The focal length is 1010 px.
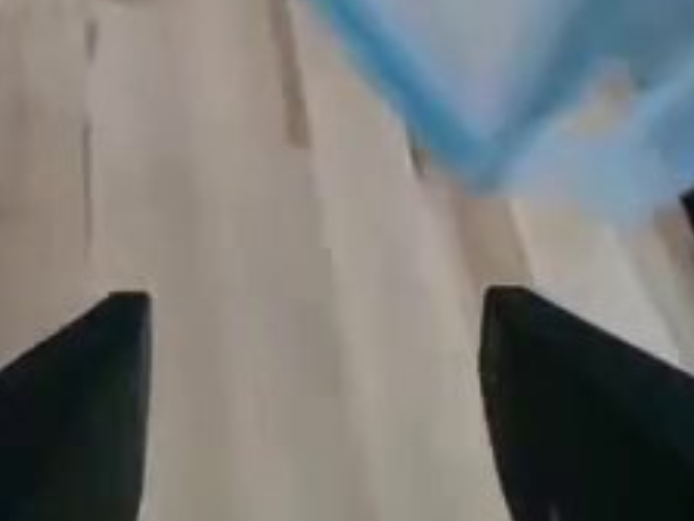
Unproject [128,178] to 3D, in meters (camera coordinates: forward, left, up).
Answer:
(0.360, 0.080, 0.030)

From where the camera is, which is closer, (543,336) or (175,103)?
(543,336)

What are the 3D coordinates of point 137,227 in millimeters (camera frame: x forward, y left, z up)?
(352, 75, 12)

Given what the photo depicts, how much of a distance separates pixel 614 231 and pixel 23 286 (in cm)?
25.8

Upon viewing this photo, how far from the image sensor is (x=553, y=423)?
0.299 feet

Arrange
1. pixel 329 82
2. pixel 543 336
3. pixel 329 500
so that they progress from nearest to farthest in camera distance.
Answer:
pixel 543 336, pixel 329 500, pixel 329 82

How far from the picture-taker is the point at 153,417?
0.32 m

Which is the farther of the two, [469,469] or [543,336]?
[469,469]

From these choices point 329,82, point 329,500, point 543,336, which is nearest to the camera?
point 543,336

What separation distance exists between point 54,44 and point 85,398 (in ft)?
1.07

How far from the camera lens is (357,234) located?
39.2 centimetres

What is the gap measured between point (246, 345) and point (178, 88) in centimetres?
11.0

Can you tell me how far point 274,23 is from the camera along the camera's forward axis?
42.8 cm

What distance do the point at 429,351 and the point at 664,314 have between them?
0.12 m

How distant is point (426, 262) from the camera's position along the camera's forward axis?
40.1cm

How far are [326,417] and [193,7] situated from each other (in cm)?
18.2

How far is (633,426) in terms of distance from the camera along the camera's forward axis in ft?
0.26

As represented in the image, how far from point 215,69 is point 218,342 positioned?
120 mm

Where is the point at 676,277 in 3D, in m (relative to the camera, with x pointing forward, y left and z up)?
(0.455, -0.141, -0.006)

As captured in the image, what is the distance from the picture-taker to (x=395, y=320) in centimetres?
38.0

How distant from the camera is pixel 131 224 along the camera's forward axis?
35.2 centimetres

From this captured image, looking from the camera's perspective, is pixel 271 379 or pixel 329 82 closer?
pixel 271 379

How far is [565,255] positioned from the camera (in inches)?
17.05
